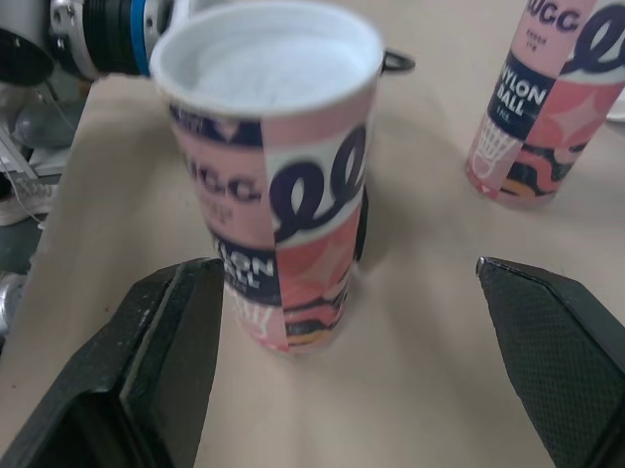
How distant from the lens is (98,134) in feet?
1.07

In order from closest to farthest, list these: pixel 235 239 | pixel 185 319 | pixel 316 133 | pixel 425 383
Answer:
pixel 185 319, pixel 316 133, pixel 235 239, pixel 425 383

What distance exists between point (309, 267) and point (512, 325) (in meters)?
0.08

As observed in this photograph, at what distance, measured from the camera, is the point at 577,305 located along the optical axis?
0.224ft

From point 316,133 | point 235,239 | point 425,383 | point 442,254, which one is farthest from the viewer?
point 442,254

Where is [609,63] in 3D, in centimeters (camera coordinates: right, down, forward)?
(14.8, -8.5, 18.9)

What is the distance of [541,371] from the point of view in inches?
2.90

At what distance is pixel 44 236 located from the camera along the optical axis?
25.8cm

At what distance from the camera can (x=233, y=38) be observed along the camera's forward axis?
0.13 metres

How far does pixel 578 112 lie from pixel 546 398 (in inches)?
7.79

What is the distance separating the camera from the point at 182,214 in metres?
0.27

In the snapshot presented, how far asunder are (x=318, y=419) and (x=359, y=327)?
0.05 m

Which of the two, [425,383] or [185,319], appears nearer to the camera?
[185,319]

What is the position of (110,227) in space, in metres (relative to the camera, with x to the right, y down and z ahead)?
(-0.137, -0.005, 0.260)

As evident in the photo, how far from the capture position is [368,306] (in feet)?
0.72

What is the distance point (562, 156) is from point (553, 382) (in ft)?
0.69

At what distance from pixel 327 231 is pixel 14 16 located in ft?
0.89

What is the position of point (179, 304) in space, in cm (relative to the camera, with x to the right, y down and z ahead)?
(-2.4, 1.2, 6.8)

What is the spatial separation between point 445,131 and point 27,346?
329 millimetres

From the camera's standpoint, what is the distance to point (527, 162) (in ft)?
0.79

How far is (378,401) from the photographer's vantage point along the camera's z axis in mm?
186

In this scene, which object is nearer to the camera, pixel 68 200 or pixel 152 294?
pixel 152 294

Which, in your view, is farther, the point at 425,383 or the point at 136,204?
the point at 136,204
